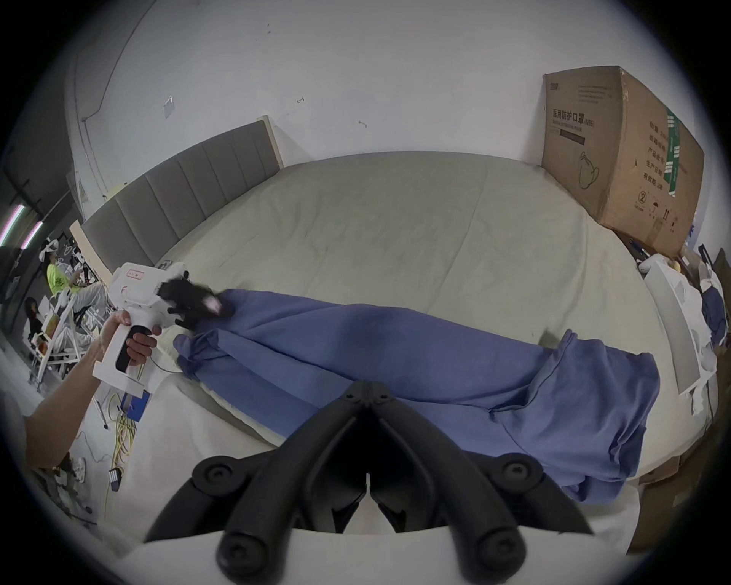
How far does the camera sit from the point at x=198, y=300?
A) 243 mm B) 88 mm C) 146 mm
A
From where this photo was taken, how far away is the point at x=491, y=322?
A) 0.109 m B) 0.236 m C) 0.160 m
B
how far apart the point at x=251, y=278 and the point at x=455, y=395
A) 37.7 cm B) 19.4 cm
A
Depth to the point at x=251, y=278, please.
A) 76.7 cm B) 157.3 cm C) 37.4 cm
C
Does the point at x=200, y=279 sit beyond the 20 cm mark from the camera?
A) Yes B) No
A
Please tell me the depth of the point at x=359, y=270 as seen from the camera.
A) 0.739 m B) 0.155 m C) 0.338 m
C
